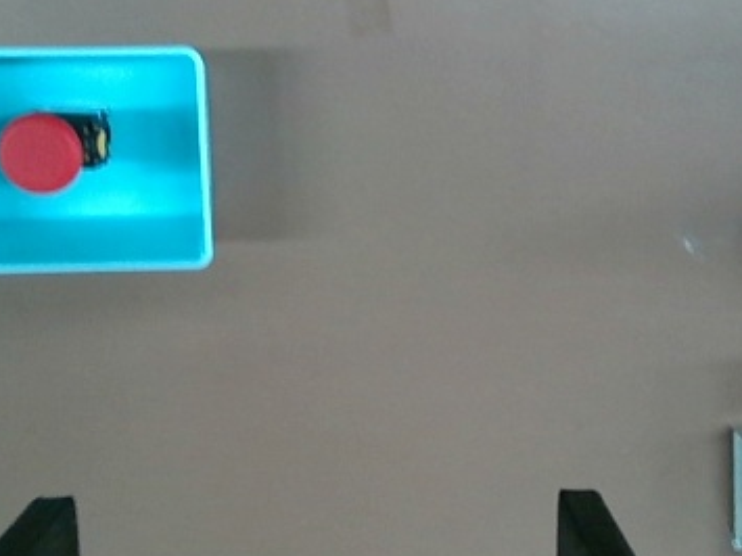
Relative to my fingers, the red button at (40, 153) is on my left.
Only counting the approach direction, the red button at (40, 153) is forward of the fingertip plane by 21.6 cm.
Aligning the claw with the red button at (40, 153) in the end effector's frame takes 14.4 cm left and 6.8 cm up.
